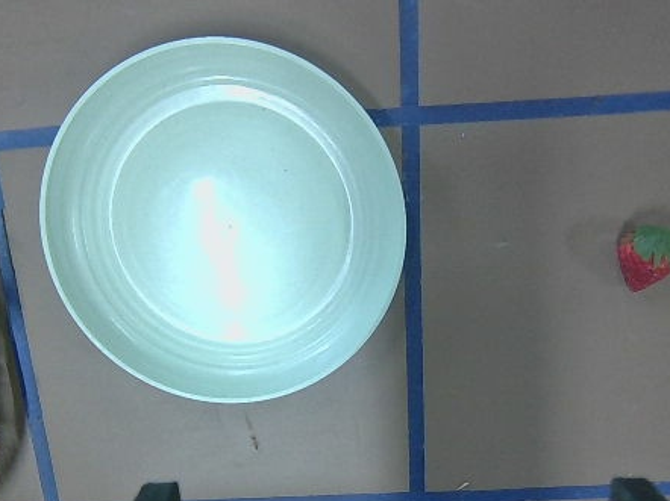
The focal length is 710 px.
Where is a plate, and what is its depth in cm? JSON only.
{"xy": [225, 202], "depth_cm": 39.2}
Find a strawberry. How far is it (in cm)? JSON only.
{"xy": [649, 252], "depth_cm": 37.6}
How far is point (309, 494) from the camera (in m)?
0.454
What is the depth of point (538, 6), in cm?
36.6
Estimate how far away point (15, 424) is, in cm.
44.4
